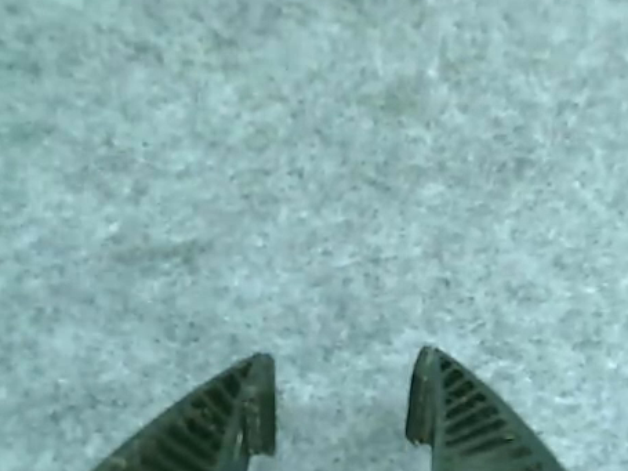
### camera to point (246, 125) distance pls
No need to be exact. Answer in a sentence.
Point (246, 125) sits about 5 inches away.

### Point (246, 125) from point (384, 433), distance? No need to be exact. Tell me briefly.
Around 3 inches.

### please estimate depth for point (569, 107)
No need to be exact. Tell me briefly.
Estimated at 5 inches.

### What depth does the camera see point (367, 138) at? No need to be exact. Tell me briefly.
Somewhere near 5 inches.

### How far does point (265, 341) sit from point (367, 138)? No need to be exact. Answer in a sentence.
I'd say 2 inches.

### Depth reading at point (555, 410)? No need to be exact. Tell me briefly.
Somewhere near 5 inches.

